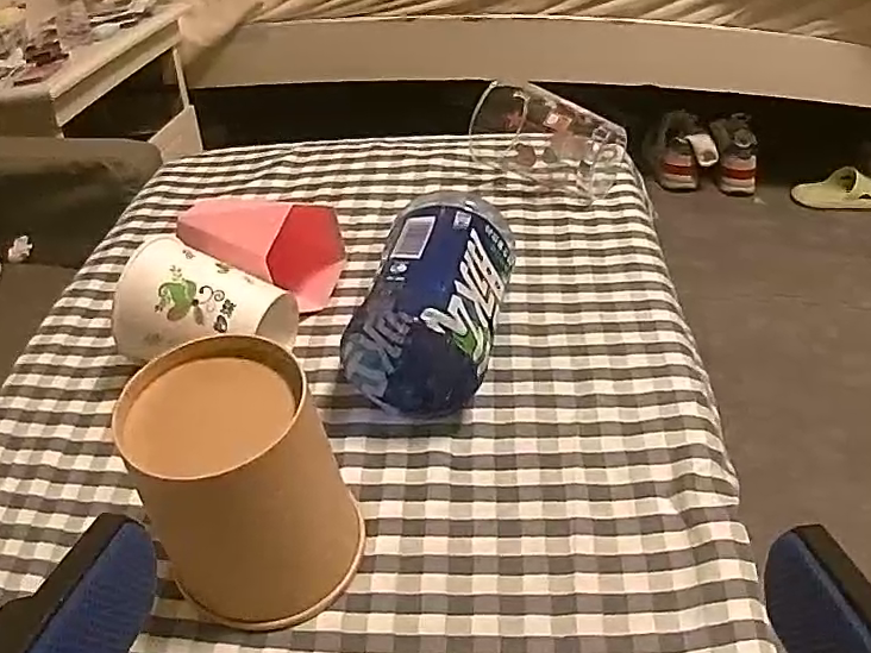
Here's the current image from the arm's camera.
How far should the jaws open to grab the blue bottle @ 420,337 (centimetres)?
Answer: About 5.9 centimetres.
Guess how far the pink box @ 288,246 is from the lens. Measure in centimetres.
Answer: About 39.5 centimetres.
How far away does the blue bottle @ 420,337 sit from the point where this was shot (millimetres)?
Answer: About 318 millimetres.
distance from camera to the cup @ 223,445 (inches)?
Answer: About 9.5 inches.
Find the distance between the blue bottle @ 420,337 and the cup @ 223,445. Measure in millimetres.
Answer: About 107 millimetres.
